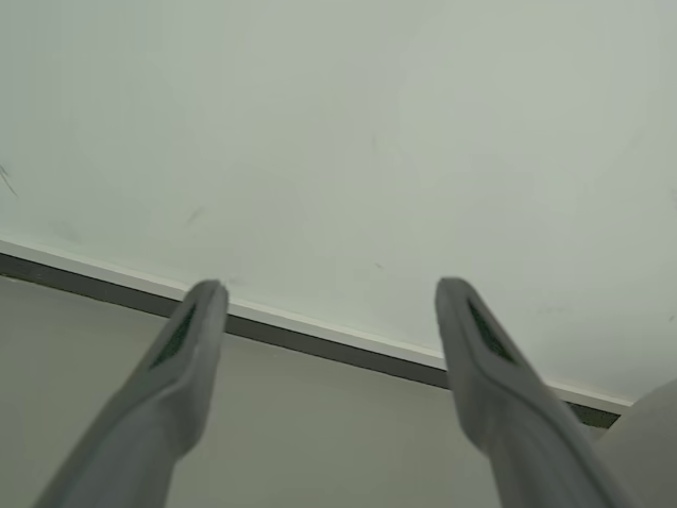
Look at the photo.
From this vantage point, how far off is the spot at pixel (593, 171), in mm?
702

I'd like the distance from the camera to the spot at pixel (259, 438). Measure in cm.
69.3

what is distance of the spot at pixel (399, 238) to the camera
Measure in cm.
75.2

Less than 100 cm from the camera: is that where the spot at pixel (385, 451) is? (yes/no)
Yes

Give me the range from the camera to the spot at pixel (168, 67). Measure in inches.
24.5

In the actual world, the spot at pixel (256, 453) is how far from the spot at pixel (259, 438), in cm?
2.3

